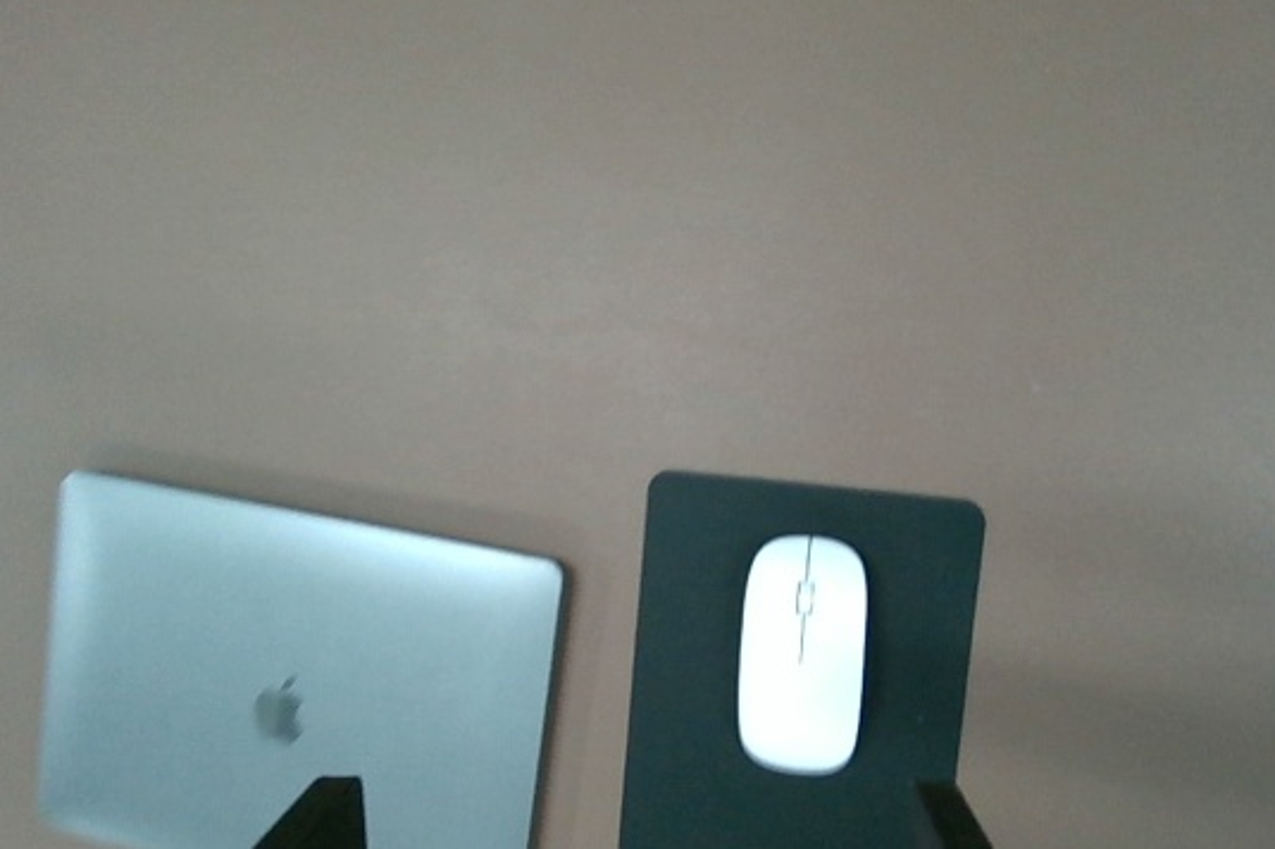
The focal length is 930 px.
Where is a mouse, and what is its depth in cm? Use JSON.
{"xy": [806, 587], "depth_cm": 43.3}
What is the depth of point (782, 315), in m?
0.447
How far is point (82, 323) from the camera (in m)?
0.522
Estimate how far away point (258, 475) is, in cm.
50.6
